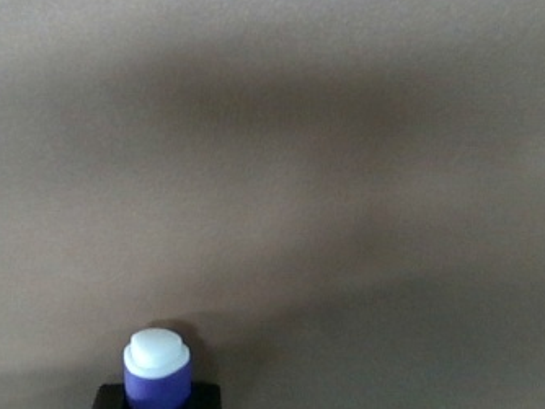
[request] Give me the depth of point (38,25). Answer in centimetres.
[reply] 12.1 centimetres
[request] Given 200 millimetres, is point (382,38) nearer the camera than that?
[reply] yes
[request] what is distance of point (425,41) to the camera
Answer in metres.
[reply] 0.125 metres
